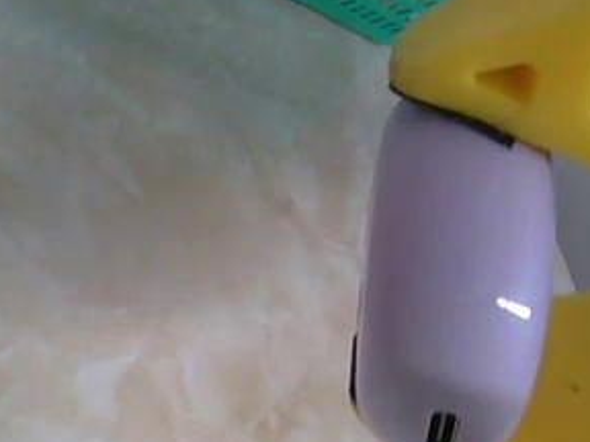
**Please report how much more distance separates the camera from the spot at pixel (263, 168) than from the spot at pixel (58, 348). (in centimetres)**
Approx. 11.1 centimetres

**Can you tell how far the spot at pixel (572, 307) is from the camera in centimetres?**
Approx. 14.0 centimetres

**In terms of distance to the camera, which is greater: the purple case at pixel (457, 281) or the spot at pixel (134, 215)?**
The spot at pixel (134, 215)

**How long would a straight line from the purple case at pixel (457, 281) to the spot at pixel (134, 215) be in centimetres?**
Approx. 15.3 centimetres

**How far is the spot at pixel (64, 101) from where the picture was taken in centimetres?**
Approx. 21.9 centimetres

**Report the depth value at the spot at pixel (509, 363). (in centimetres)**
Approx. 8.7 centimetres

